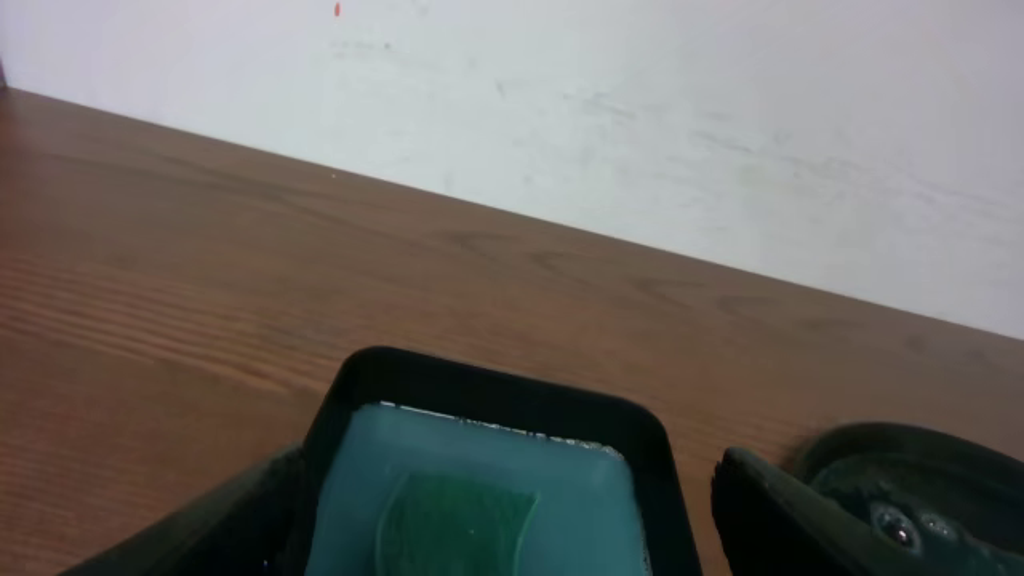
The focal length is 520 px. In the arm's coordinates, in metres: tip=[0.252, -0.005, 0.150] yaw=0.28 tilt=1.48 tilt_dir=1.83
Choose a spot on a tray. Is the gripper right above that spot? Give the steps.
Tray: pixel (642, 440)
Spot straight below the gripper: below the image
Error right in the image ≈ 0.114 m
Error up in the image ≈ 0.151 m
Image right, in the arm's axes = (cos(yaw), sin(yaw)) = (cos(0.28), sin(0.28)) = (0.961, 0.276)
Image up, in the arm's axes = (-sin(yaw), cos(yaw)) = (-0.276, 0.961)
Move = error right × image right + error up × image up = 0.114 × (0.961, 0.276) + 0.151 × (-0.276, 0.961) = (0.068, 0.177) m
New position = tip + move = (0.252, -0.005) + (0.068, 0.177) = (0.320, 0.172) m
Length of the move = √(0.068² + 0.177²) = 0.190 m
Lined up (within 0.02 m)? 0.190 ≥ 0.02, so no
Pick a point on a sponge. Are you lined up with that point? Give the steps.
Sponge: pixel (456, 516)
Spot straight below the gripper: below the image
Error right in the image ≈ 0.011 m
Error up in the image ≈ 0.098 m
Image right, in the arm's axes = (cos(yaw), sin(yaw)) = (cos(0.28), sin(0.28)) = (0.961, 0.276)
Image up, in the arm's axes = (-sin(yaw), cos(yaw)) = (-0.276, 0.961)
Move = error right × image right + error up × image up = 0.011 × (0.961, 0.276) + 0.098 × (-0.276, 0.961) = (-0.016, 0.097) m
New position = tip + move = (0.252, -0.005) + (-0.016, 0.097) = (0.236, 0.092) m
Length of the move = √((-0.016)² + 0.097²) = 0.098 m
Lined up (within 0.02 m)? 0.098 ≥ 0.02, so no
